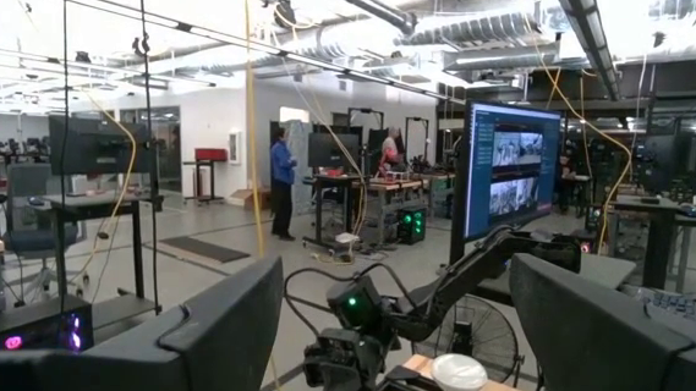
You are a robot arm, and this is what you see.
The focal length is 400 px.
* **the spot at column 462, row 323 depth estimate:** 2.14m
* **greater camera distance (the spot at column 118, row 325, the spot at column 278, row 287):** the spot at column 118, row 325
* **further back: the spot at column 288, row 381 or the spot at column 363, row 3:** the spot at column 363, row 3
* **greater camera distance (the spot at column 76, row 317, the spot at column 599, row 34):** the spot at column 599, row 34
